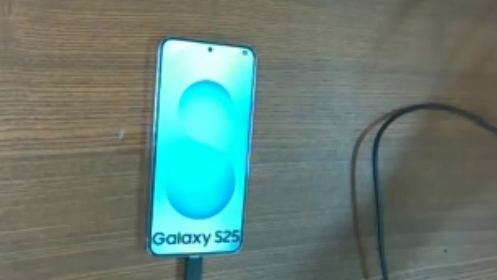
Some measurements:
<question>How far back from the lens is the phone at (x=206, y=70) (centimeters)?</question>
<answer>approximately 35.5 cm</answer>
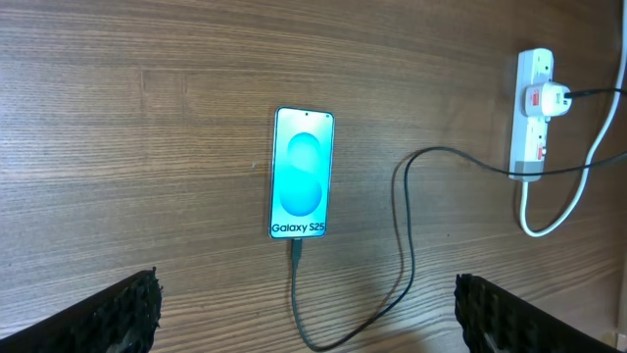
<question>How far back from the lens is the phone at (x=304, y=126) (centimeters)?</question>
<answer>approximately 35.5 cm</answer>
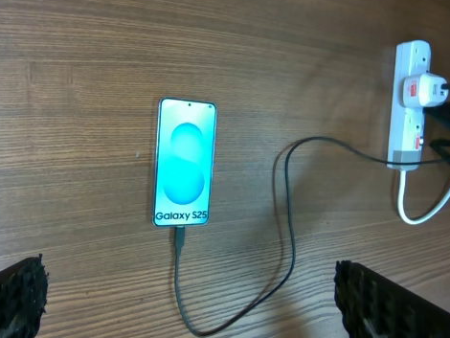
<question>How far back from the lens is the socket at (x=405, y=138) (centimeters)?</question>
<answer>approximately 49.9 cm</answer>
